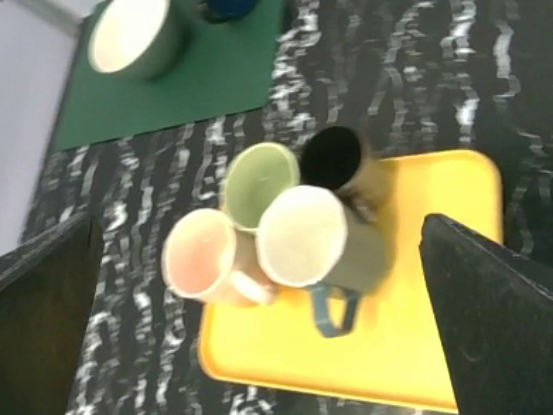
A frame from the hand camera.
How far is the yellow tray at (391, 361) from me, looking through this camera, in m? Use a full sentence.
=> The camera is separated from the yellow tray at (391, 361) by 0.477 metres.
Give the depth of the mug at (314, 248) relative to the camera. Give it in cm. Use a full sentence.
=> Along the camera's viewing axis, the mug at (314, 248) is 44.3 centimetres out.
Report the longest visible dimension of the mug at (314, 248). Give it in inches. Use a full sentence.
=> At full length, the mug at (314, 248) measures close to 4.4 inches.
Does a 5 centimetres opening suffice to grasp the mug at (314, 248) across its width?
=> no
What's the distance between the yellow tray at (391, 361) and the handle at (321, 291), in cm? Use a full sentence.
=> The vector from the yellow tray at (391, 361) to the handle at (321, 291) has a length of 10.9 centimetres.
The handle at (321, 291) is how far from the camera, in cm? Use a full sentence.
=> The estimated depth of the handle at (321, 291) from the camera is 42.9 centimetres.
